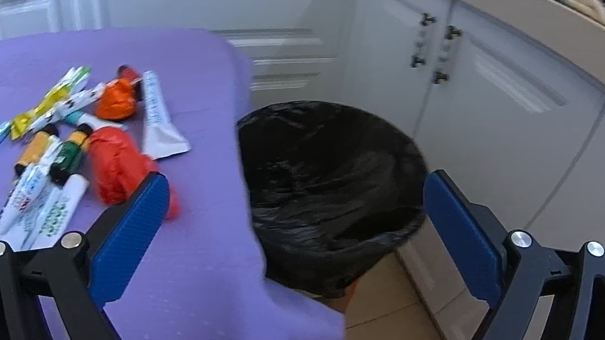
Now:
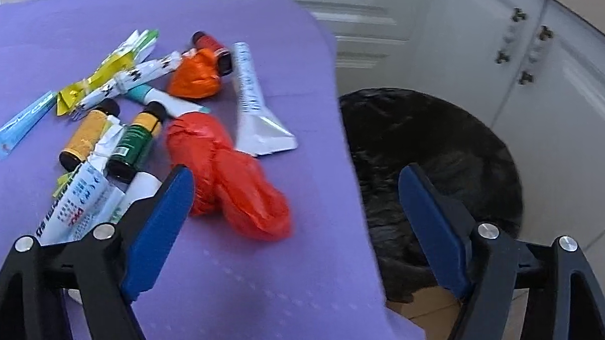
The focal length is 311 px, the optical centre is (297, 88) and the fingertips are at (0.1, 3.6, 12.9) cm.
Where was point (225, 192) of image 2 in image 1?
[125, 181]
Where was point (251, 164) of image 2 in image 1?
[148, 161]
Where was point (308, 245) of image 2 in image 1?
[192, 223]
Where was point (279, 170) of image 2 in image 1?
[175, 168]
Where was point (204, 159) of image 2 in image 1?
[110, 157]
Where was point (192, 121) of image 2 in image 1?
[105, 132]
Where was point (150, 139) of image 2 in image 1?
[80, 151]
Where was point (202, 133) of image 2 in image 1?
[111, 140]
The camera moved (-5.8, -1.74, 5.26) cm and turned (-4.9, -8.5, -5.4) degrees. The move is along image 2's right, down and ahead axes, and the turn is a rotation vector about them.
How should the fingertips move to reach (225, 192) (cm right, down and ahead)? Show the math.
Same point in image 1: (125, 181)
Lens distortion: too large to triangulate
Estimated depth ≈ 15.0 cm
Right of the camera ≈ -3.7 cm
Down from the camera ≈ 5.3 cm
Offset = (right, down, depth) - fingertips = (-3.7, 5.3, 15.0) - (0.1, 3.6, 12.9) = (-3.8, 1.7, 2.1) cm
Between the fingers? no
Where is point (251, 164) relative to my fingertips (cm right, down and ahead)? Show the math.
Same point in image 1: (148, 161)
Lens distortion: too large to triangulate
Estimated depth ≈ 17.0 cm
Right of the camera ≈ -2.6 cm
Down from the camera ≈ 4.3 cm
Offset = (right, down, depth) - fingertips = (-2.6, 4.3, 17.0) - (0.1, 3.6, 12.9) = (-2.7, 0.7, 4.1) cm
Between the fingers? no
